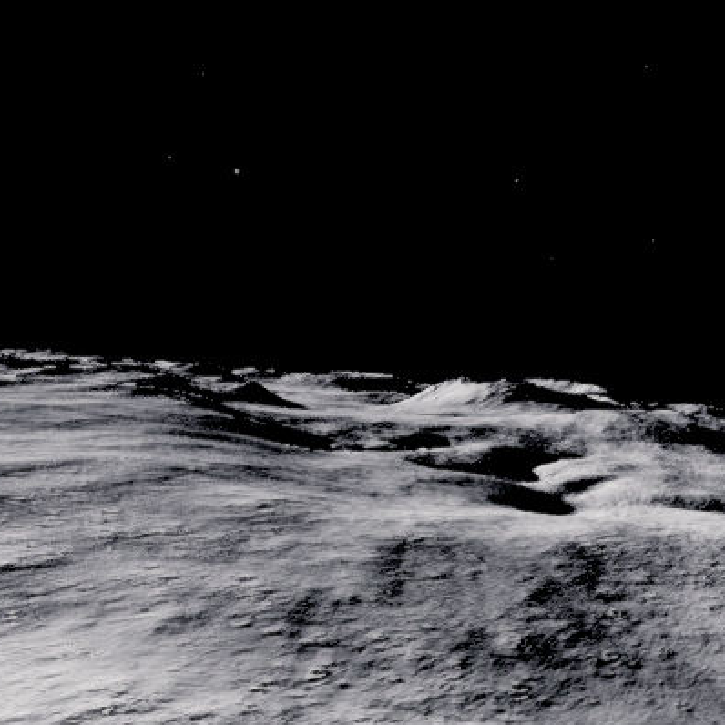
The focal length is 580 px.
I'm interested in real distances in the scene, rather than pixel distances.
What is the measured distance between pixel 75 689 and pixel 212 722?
7.07 m

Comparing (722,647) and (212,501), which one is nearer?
(722,647)

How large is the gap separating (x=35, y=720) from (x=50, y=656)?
8.02 meters

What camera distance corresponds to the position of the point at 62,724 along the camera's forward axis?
78.3 ft

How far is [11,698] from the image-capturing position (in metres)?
26.3

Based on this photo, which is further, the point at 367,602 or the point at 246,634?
the point at 367,602

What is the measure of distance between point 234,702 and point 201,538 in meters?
28.9

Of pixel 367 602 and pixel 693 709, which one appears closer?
pixel 693 709

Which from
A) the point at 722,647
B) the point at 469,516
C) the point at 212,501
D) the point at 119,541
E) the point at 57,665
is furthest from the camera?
the point at 469,516

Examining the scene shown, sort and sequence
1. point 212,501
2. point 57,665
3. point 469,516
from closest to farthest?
point 57,665, point 212,501, point 469,516

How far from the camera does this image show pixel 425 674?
32.1m

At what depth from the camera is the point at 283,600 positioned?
135 feet

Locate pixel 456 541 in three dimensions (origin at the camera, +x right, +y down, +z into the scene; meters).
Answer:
(9.84, 18.80, 57.96)

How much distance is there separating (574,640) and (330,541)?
24566 millimetres

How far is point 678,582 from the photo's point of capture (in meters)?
50.3

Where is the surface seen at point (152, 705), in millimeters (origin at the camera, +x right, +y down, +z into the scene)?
(-9088, 15326, 25809)

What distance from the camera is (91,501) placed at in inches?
2597

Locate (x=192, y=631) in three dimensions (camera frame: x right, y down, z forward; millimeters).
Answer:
(-9996, 16432, 35210)

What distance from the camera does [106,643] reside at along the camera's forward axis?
33135mm

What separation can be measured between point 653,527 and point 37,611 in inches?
2641

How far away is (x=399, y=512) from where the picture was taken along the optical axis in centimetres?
7638

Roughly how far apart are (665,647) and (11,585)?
46.1 m

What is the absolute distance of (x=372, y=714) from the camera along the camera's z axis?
1072 inches
